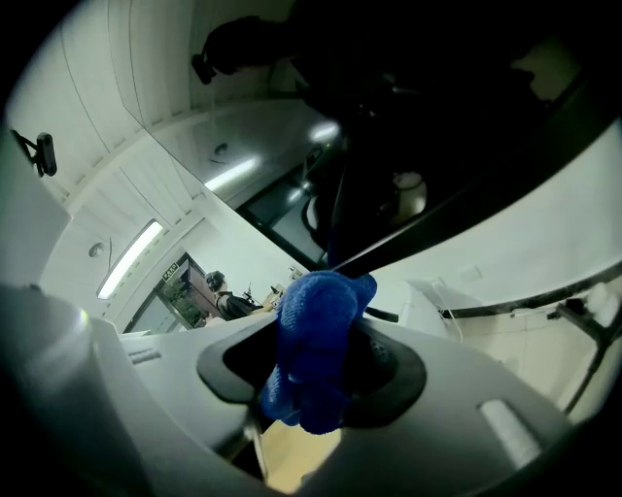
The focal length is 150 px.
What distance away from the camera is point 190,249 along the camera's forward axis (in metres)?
1.953

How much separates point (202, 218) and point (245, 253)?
3.194 feet

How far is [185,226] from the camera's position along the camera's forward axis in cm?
193.3

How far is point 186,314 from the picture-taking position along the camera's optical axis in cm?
184.9

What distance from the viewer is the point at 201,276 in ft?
6.896

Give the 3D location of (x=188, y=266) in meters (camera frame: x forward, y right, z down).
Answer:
(2.041, -2.109, 0.376)

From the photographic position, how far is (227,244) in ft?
7.181

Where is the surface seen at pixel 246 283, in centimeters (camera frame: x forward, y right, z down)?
(213.5, -103.0, 61.9)

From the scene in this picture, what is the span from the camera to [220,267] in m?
2.058

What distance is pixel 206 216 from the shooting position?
2060mm

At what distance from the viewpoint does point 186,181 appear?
1562 millimetres

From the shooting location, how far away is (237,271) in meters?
2.138

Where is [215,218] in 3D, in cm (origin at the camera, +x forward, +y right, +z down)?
(208.8, -155.7, -40.9)
